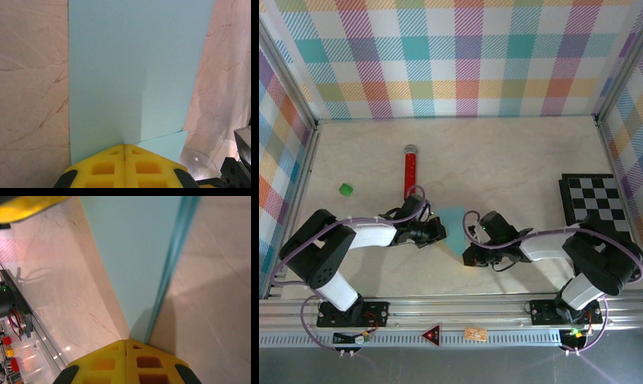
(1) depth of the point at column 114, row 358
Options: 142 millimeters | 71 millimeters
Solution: 71 millimeters
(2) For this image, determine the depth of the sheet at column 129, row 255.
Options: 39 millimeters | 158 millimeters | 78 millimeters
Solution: 78 millimeters
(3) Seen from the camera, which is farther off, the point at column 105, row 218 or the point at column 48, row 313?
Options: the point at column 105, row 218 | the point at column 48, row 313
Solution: the point at column 48, row 313
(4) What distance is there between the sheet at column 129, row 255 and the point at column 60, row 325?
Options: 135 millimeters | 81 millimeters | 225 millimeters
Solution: 135 millimeters
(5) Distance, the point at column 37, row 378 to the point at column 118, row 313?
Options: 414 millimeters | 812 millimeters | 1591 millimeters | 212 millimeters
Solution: 414 millimeters
